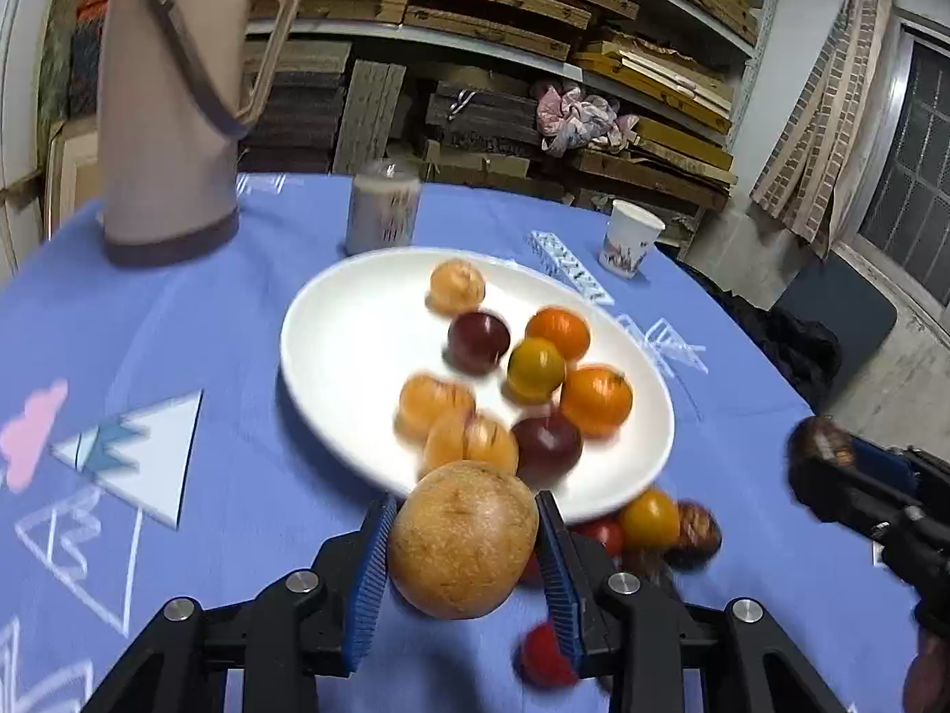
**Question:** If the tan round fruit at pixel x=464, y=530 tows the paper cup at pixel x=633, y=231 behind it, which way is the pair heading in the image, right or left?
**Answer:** left

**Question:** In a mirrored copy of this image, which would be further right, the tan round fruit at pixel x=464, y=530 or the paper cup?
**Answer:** the tan round fruit

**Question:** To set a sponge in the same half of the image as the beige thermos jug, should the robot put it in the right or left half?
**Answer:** left

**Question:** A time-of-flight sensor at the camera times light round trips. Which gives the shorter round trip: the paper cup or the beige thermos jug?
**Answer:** the beige thermos jug

